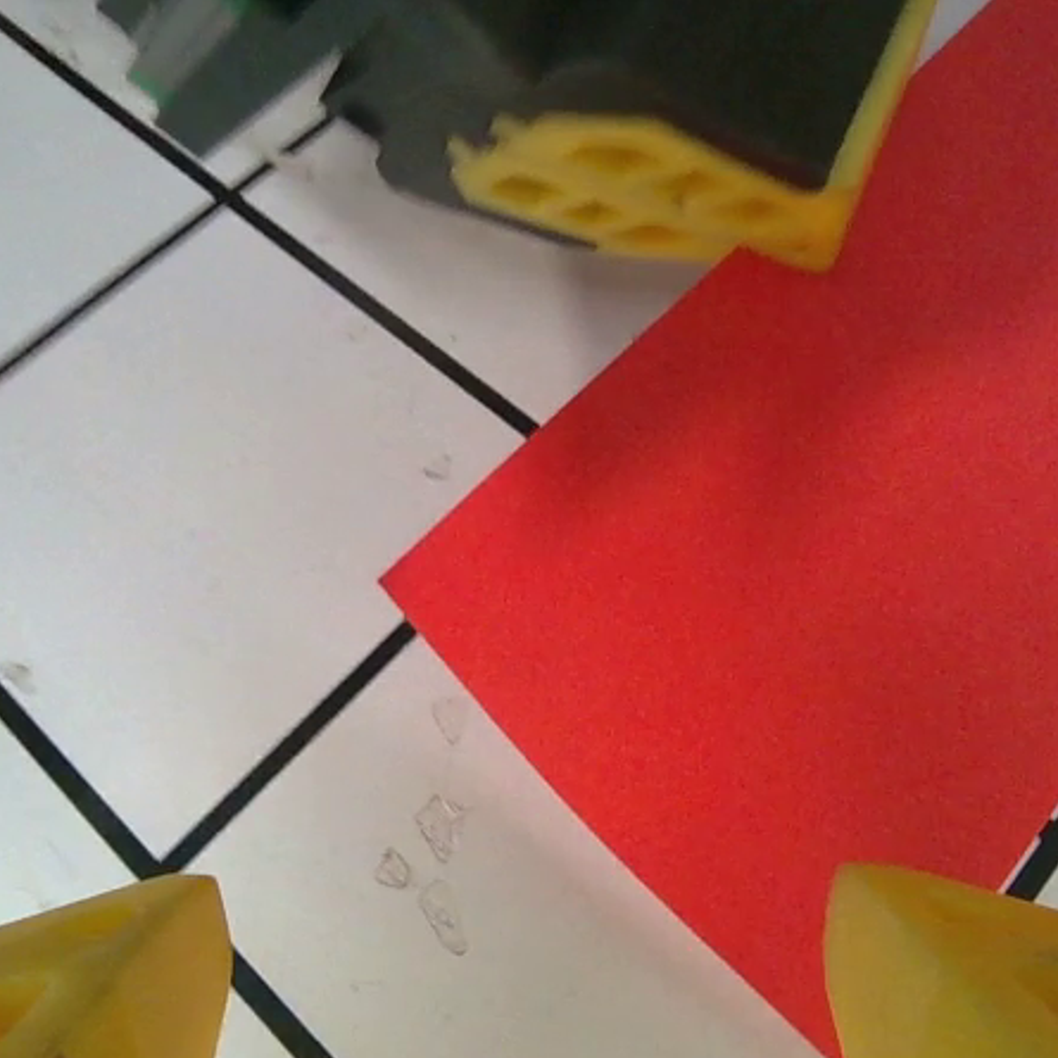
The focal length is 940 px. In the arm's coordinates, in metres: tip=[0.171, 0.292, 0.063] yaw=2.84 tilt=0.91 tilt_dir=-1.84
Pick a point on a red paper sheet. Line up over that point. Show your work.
Red paper sheet: pixel (816, 600)
Where the gripper would land: (535, 957)
Error right in the picture: about 0.048 m
Error up in the picture: about 0.054 m
Picture right, in the arm's axes = (cos(yaw), sin(yaw)) = (cos(2.84), sin(2.84)) = (-0.955, 0.297)
Picture up, in the arm's axes = (-sin(yaw), cos(yaw)) = (-0.297, -0.955)
Move = error right * picture right + error up * picture up = 0.048 * (-0.955, 0.297) + 0.054 * (-0.297, -0.955) = (-0.062, -0.037) m
New position = tip + move = (0.171, 0.292) + (-0.062, -0.037) = (0.109, 0.255) m
Length of the move = sqrt((-0.062)^2 + (-0.037)^2) = 0.072 m
Lined up already (within 0.02 m)? 0.072 >= 0.02, so no
